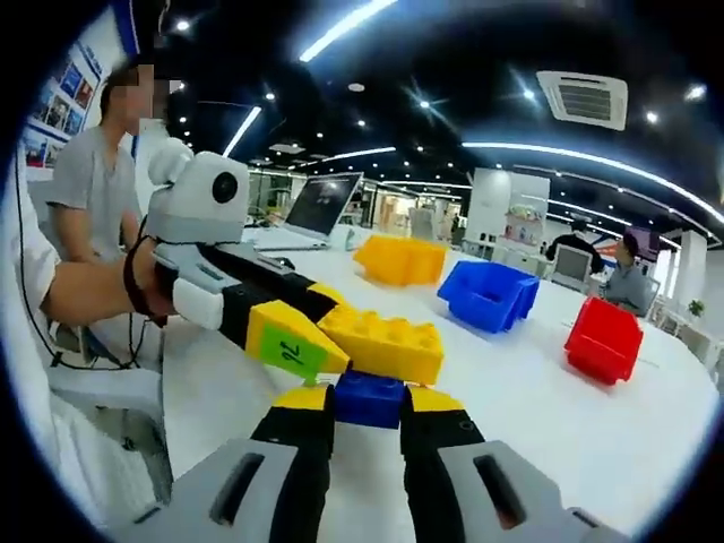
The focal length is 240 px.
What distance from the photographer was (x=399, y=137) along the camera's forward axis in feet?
13.256

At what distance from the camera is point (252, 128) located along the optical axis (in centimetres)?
393.1

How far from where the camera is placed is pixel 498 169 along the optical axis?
4.234m

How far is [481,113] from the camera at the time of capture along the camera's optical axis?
8.349 ft

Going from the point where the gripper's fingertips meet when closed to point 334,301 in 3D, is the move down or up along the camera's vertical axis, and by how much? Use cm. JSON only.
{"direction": "up", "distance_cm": 3.9}

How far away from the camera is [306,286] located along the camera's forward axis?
14.7 centimetres

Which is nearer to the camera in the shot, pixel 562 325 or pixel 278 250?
pixel 562 325

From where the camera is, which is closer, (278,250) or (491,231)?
(278,250)

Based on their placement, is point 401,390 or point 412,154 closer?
point 401,390

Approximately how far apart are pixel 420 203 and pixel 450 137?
1.695 meters

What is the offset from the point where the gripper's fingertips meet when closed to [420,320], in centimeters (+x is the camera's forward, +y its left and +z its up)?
(18.3, -6.0, -0.8)

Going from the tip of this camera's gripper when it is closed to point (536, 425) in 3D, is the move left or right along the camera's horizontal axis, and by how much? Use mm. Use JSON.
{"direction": "right", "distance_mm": 126}

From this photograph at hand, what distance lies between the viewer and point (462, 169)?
4.677 m

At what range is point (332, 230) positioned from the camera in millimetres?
676

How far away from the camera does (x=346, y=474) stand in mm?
95

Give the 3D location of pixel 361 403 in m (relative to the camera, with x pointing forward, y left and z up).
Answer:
(0.093, 0.002, -0.056)

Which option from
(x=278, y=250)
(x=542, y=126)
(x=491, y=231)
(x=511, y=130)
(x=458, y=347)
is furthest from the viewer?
(x=491, y=231)

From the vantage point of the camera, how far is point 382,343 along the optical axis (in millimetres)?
106

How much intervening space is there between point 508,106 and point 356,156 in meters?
3.668

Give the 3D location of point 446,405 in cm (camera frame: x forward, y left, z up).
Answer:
(7.9, -3.1, -5.2)

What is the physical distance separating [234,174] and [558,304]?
2.313 ft

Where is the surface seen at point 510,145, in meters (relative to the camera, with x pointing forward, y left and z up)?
(3.057, -2.429, 2.172)

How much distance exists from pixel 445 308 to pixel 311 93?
3.811m

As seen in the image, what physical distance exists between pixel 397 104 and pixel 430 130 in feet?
2.987

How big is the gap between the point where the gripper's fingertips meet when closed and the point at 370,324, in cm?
3.2

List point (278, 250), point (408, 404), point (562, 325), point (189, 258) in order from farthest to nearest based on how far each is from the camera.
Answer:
point (278, 250)
point (562, 325)
point (189, 258)
point (408, 404)

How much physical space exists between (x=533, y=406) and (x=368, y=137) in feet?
16.403
